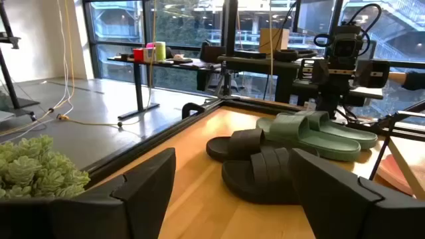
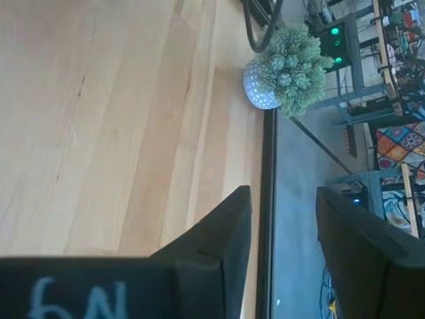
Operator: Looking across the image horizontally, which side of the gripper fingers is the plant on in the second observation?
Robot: Right.
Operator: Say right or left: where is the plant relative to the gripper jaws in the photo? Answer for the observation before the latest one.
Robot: Left.
